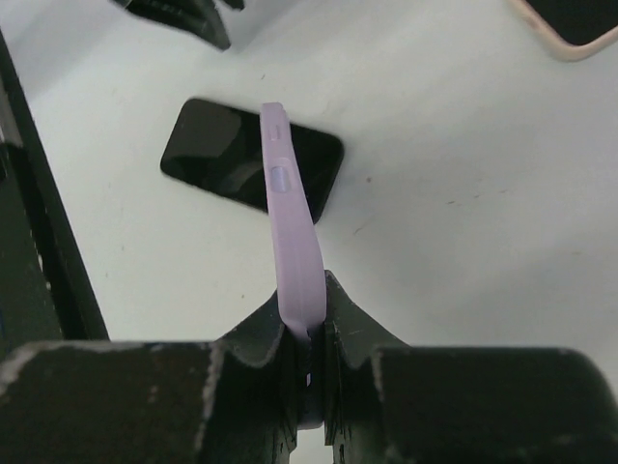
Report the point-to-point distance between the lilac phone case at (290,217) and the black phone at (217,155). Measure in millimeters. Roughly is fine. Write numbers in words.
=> two hundred twelve millimetres
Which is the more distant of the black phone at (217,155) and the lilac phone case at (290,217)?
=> the black phone
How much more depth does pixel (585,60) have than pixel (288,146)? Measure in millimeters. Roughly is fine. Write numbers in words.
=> ninety-four millimetres
